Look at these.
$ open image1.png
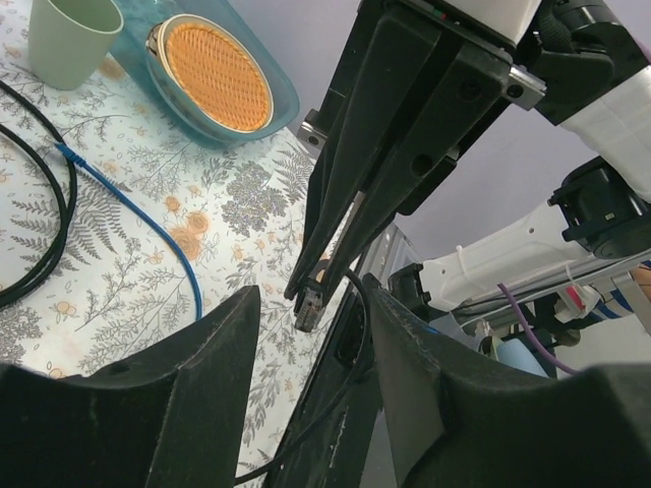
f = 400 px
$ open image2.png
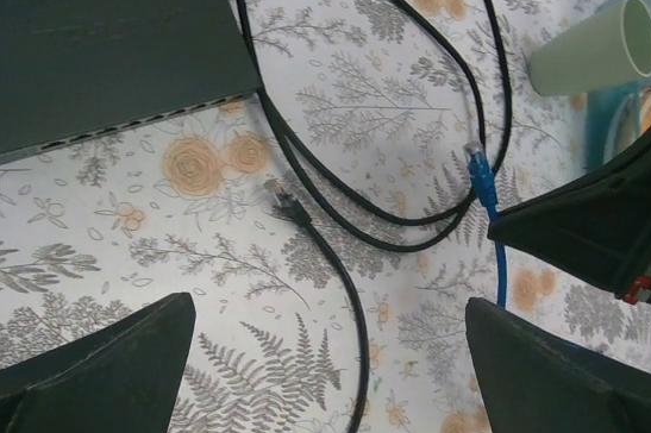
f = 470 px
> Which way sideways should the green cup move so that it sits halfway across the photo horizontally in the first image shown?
Right
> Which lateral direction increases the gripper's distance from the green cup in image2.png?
Left
